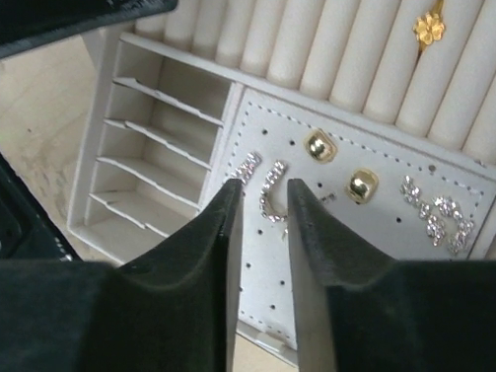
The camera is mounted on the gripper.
How far is the gold stud near column 320, row 147 from where the picture was taken (centimetres)? Just the number. 16.5
The gold stud near column 320, row 147 is on the left or the right of the end effector? right
